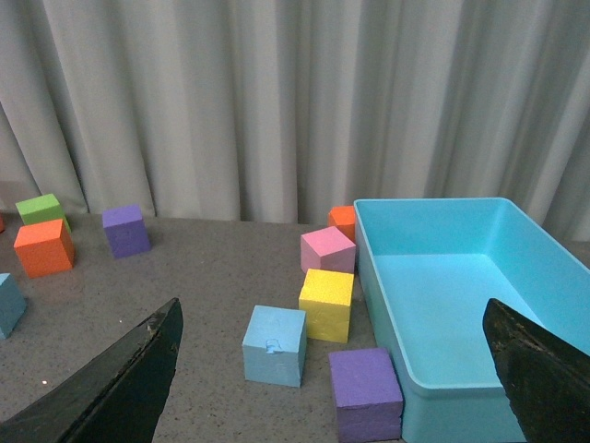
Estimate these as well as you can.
what depth is pixel (2, 337) at

I'd say 45cm.

what depth is pixel (251, 329) at

I'd say 39cm.

what depth is pixel (559, 279) at

I'd say 44cm.

what depth is pixel (330, 129) at

I'd say 64cm.

